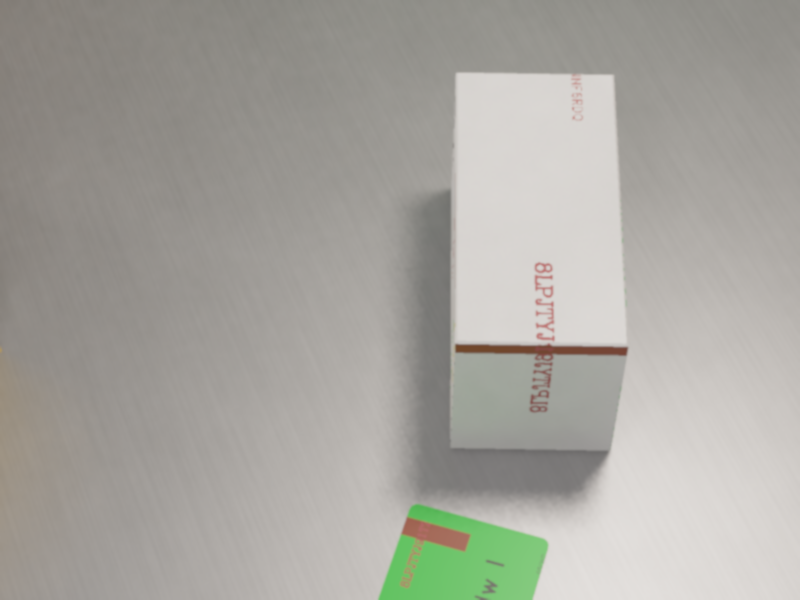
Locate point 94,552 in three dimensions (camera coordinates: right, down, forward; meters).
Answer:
(-0.113, 0.093, 0.763)

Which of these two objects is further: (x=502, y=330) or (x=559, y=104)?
(x=559, y=104)

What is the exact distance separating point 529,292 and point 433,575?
0.111 meters

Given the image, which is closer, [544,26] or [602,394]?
[602,394]

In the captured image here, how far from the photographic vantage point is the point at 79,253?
84.1cm

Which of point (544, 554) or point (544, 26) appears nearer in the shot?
point (544, 554)

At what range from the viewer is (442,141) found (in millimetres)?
875

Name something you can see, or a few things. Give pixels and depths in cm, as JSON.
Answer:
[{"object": "box", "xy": [536, 263], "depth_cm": 74.8}]

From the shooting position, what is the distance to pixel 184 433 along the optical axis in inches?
31.20

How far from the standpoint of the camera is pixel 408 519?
0.770m

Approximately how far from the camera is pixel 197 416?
0.797 m

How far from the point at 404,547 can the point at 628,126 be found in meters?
0.224

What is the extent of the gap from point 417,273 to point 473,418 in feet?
0.289

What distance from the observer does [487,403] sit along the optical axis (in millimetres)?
761

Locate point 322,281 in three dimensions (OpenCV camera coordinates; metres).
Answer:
(-0.031, -0.007, 0.833)

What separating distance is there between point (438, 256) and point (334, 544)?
0.138 meters

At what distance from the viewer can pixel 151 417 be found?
797mm

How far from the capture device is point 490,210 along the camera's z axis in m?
0.762
